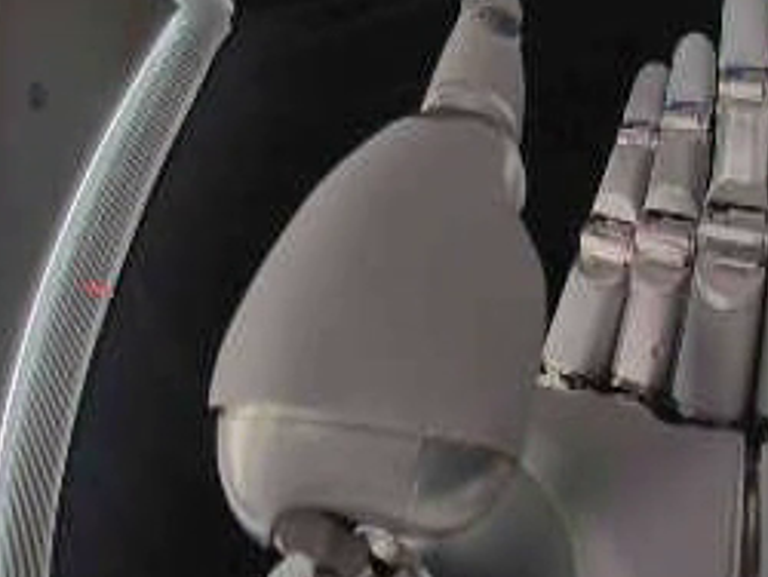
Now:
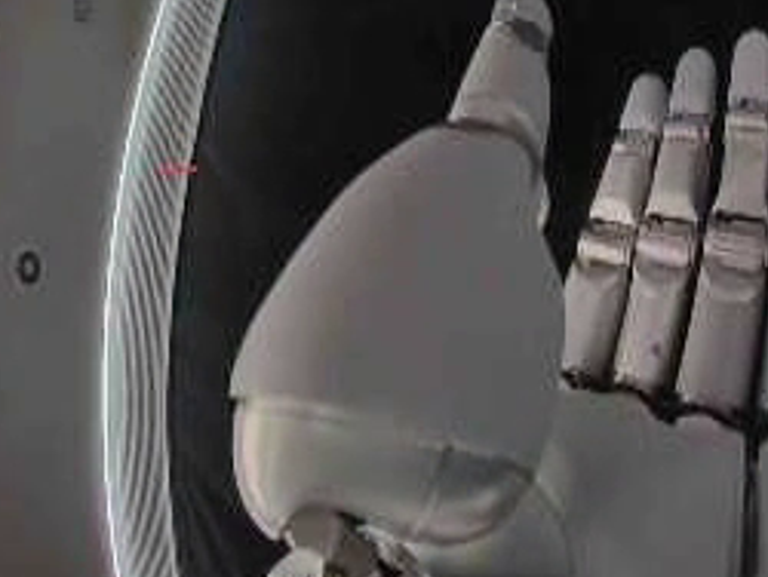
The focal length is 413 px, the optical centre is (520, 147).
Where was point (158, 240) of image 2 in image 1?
[69, 355]
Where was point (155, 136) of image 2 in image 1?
[82, 251]
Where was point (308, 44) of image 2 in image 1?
[249, 211]
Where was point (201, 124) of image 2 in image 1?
[129, 255]
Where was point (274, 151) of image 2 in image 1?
[201, 307]
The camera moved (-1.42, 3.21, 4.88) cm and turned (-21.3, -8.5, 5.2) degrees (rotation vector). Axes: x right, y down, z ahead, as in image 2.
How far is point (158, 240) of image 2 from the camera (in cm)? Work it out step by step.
Match in image 1: (69, 355)
Lens distortion: too large to triangulate
Depth by eye: about 98.8 cm
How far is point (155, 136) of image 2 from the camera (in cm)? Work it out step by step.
Match in image 1: (82, 251)
Lens distortion: too large to triangulate
Depth by eye: about 100.6 cm
